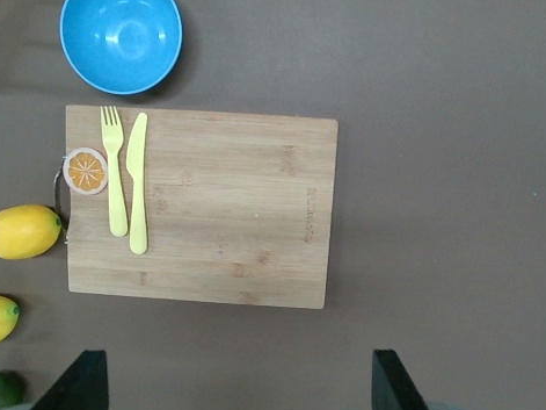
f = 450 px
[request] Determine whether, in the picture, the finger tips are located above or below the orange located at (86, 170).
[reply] The finger tips appear below the orange located at (86, 170) in the picture.
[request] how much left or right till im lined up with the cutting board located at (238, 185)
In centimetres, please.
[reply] Approximately 3 cm left.
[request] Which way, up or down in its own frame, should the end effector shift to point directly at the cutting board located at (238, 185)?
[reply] The gripper should go up.
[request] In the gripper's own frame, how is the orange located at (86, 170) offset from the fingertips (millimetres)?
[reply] Move 213 mm left, 52 mm up and 388 mm forward.
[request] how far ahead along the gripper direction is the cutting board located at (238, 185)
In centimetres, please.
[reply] About 39 cm.
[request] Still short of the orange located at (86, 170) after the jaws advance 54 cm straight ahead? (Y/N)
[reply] N
